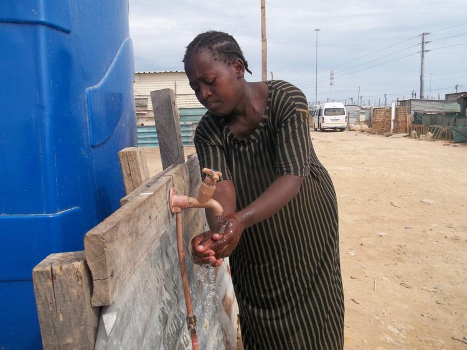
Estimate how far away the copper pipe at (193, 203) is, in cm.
165.6
